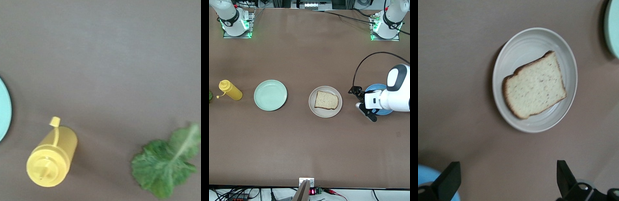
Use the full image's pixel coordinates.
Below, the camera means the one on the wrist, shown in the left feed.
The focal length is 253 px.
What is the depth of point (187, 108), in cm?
49.9
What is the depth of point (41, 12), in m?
0.48
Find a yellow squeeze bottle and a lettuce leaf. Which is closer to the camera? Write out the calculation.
Yellow squeeze bottle: at (51, 162), depth: about 36.5 cm
Lettuce leaf: at (166, 164), depth: about 51.0 cm
Depths: 36.5 < 51.0
Closer: yellow squeeze bottle
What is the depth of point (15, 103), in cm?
52.7
